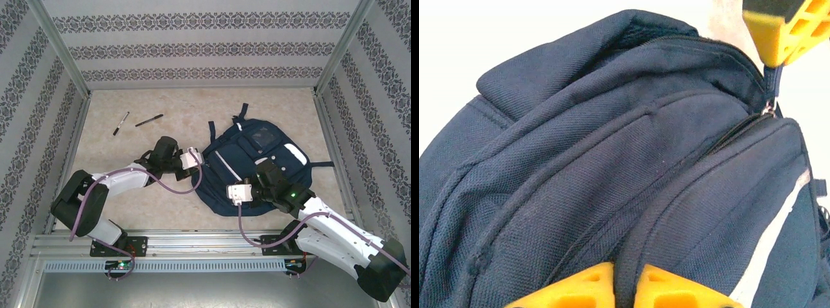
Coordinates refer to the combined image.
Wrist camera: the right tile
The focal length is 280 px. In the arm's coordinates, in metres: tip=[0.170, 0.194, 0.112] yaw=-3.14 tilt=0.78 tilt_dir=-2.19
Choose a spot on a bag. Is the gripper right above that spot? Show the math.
Bag: pixel (565, 163)
Where the gripper would land: (617, 279)
Error right in the image ≈ -0.009 m
Error up in the image ≈ 0.043 m
Image right, in the arm's axes = (cos(yaw), sin(yaw)) = (cos(-3.14), sin(-3.14)) = (-1.000, -0.002)
Image up, in the arm's axes = (-sin(yaw), cos(yaw)) = (0.002, -1.000)
Move = error right × image right + error up × image up = -0.009 × (-1.000, -0.002) + 0.043 × (0.002, -1.000) = (0.009, -0.043) m
Goal = tip + move = (0.170, 0.194) + (0.009, -0.043) = (0.179, 0.151) m
Distance to move = √(0.009² + (-0.043)²) = 0.044 m
Lined up (within 0.02 m)? 0.044 ≥ 0.02, so no
